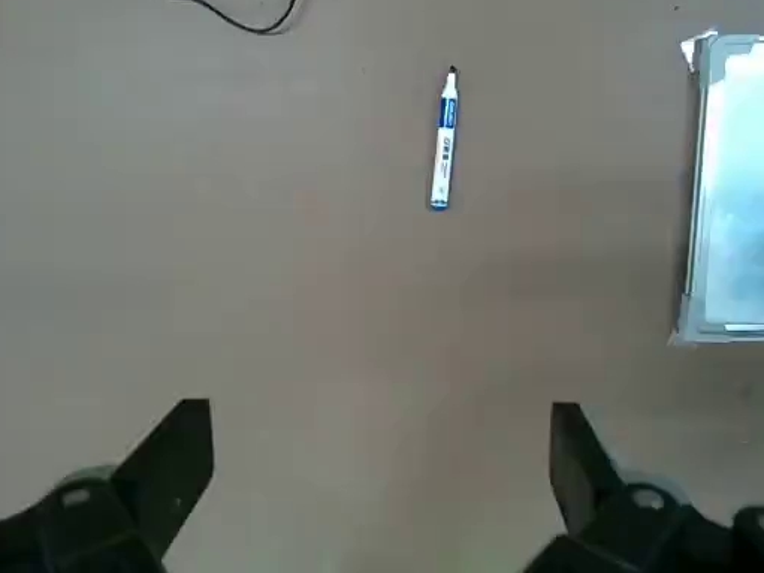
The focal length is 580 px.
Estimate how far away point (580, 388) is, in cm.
60.0
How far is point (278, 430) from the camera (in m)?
0.61
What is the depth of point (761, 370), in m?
0.59
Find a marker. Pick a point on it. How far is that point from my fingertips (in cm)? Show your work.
Where the fingertips would meet: pixel (384, 410), depth ≈ 15.6 cm
Marker: pixel (450, 97), depth ≈ 54.8 cm
Forward = object depth - fingertip depth = 54.8 - 15.6 = 39.2 cm
Right of the fingertips ≈ 4.2 cm
Down from the fingertips ≈ -16.8 cm
Total distance = √(forward² + right² + down²) = √(39.2² + 4.2² + (-16.8)²) = 42.9 cm
